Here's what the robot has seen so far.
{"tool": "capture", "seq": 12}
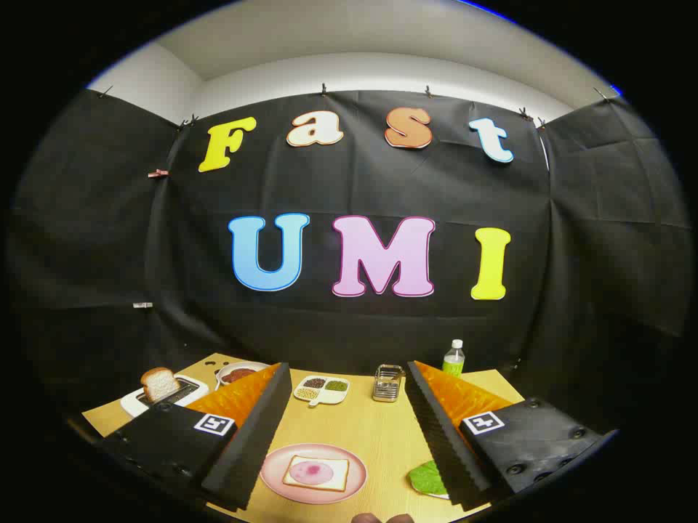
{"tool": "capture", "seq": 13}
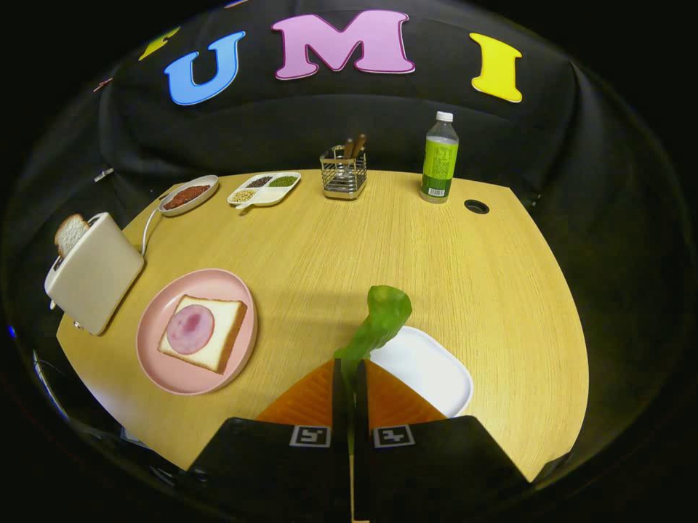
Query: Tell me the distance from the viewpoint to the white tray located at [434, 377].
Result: 20.5 centimeters
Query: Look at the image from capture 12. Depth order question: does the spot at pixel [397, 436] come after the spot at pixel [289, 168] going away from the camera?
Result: nope
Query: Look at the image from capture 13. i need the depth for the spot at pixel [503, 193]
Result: 49.5 centimeters
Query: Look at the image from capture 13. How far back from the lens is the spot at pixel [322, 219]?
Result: 43.5 centimeters
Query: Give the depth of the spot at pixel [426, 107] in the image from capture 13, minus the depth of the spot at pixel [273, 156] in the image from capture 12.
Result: -36.8 centimeters
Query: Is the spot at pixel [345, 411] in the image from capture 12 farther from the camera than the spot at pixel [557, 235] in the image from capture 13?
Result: nope
